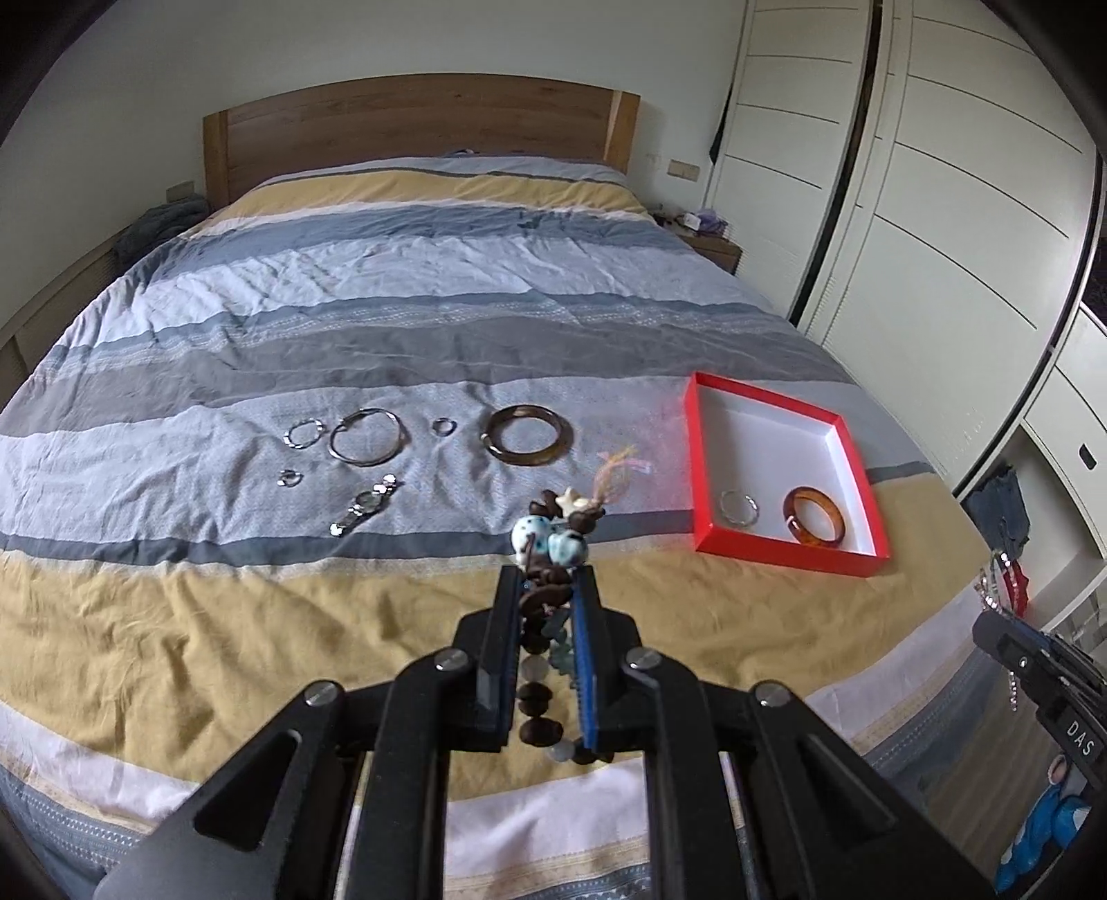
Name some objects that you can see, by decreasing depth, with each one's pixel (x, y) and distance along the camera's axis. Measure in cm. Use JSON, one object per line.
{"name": "wooden nightstand", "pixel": [724, 253], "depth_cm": 160.3}
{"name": "red box", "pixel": [762, 444], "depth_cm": 42.9}
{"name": "dark brown bangle", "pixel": [490, 436], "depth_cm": 38.7}
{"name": "dark brown bangle", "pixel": [800, 533], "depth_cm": 34.3}

